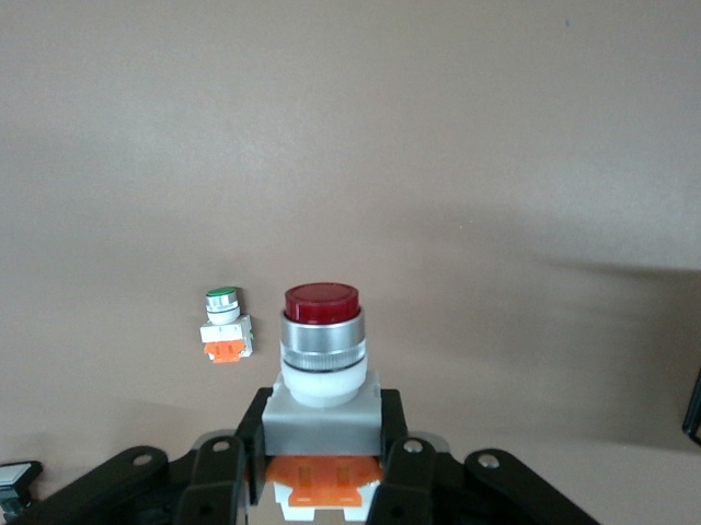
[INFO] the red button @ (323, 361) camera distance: 12.9 centimetres
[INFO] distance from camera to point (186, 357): 40.6 centimetres
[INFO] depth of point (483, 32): 33.9 centimetres
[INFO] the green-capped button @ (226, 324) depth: 37.2 centimetres
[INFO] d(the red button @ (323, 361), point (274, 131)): 27.9 centimetres
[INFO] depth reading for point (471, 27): 33.9 centimetres
